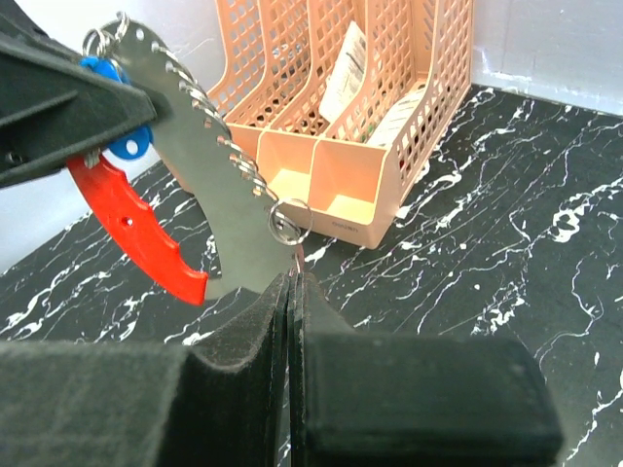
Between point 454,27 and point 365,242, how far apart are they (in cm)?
27.0

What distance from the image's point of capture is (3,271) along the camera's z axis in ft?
1.932

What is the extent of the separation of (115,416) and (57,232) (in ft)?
2.293

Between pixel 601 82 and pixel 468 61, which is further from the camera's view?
pixel 468 61

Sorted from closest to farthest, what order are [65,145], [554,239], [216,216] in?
[216,216], [65,145], [554,239]

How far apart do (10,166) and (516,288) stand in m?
0.374

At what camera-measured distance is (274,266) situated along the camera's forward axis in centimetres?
15.9

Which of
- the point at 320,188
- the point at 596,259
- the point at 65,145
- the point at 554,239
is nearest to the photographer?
the point at 65,145

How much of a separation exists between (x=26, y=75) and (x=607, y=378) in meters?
0.403

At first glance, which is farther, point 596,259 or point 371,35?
point 371,35

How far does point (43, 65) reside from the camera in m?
0.164

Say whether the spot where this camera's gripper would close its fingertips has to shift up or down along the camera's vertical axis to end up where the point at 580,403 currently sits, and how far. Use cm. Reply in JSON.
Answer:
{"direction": "down", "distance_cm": 10.4}

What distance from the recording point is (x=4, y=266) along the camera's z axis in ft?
1.936

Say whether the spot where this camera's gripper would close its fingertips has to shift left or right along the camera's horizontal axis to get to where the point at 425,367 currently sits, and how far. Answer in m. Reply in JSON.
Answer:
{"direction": "right", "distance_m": 0.018}

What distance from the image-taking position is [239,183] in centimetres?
15.1

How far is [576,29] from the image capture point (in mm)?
444

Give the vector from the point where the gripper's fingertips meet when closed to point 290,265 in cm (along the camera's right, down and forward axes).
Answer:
(-0.1, -0.5, 0.6)

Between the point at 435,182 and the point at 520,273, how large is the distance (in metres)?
0.148

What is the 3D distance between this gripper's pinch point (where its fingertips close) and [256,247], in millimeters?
21

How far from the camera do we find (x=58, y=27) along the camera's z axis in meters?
0.514

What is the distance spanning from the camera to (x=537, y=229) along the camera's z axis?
0.376 m

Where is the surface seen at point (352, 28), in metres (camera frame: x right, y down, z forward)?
(0.058, -0.295, 0.539)

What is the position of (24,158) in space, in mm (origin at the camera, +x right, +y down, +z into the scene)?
(-135, -37, 177)

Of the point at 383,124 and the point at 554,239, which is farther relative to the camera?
the point at 383,124

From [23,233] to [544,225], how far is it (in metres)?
0.714

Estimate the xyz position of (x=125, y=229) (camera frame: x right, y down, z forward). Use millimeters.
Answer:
(-97, -4, 197)

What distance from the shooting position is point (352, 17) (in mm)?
546
